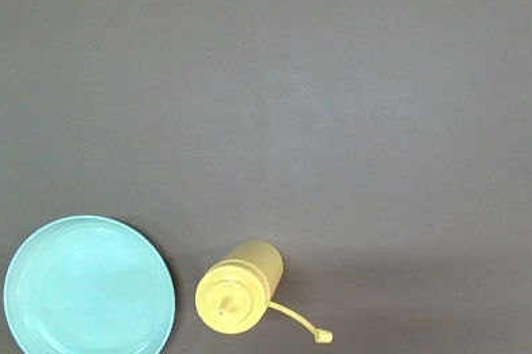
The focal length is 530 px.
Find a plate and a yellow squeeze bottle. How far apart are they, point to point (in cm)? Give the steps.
Plate: at (88, 290), depth ≈ 61.6 cm
Yellow squeeze bottle: at (234, 293), depth ≈ 44.7 cm
Difference across the image ≈ 20.3 cm
Depth difference = 61.6 − 44.7 = 16.9 cm
Straight-line distance = √(difference across the image² + depth difference²) = √(20.3² + 16.9²) = 26.4 cm
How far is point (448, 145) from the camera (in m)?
0.606
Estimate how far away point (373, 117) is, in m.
0.604
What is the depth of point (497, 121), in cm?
60.4
